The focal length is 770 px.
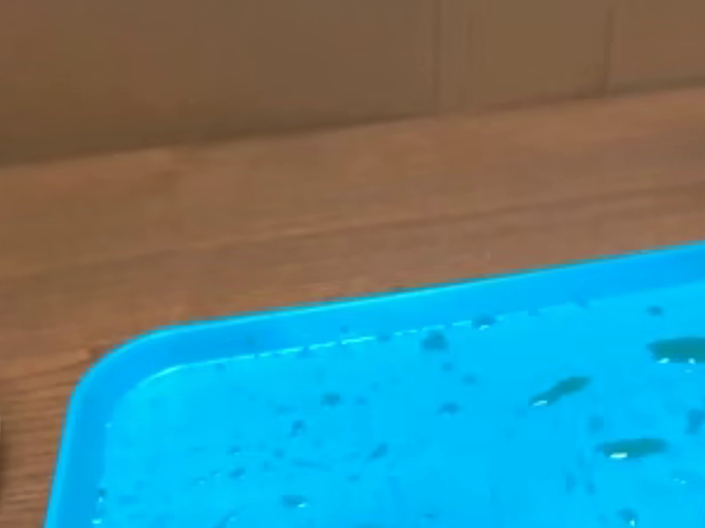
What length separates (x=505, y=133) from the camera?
0.584 meters

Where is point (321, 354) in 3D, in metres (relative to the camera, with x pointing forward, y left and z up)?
(0.374, 0.015, -0.043)

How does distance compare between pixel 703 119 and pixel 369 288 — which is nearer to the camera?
pixel 369 288

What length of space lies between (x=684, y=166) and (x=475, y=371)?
0.859 ft

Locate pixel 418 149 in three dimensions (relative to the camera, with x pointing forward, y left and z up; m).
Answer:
(0.569, -0.049, 0.086)

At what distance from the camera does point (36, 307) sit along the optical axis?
427mm

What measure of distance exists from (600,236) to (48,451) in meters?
0.317

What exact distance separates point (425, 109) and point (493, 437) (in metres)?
0.363

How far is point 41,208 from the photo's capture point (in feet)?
1.728

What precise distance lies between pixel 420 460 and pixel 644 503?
0.085m

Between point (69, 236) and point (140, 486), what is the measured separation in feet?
0.758

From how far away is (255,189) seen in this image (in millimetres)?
530

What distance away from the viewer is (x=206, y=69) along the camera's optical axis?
1.932 feet

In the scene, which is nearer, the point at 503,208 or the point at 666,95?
the point at 503,208

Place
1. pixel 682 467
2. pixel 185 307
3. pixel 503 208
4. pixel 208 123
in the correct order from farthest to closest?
pixel 208 123 → pixel 503 208 → pixel 185 307 → pixel 682 467

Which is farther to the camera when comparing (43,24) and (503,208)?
(43,24)

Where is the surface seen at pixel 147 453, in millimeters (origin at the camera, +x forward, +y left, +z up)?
(327, 87, -80)

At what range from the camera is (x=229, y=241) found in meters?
0.474

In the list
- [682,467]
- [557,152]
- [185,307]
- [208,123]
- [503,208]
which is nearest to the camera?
[682,467]

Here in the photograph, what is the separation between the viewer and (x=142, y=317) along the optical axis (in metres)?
0.415

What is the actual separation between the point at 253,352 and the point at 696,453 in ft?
0.655

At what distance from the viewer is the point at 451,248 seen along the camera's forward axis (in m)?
0.453

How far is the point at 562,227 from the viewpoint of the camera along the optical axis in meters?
0.463
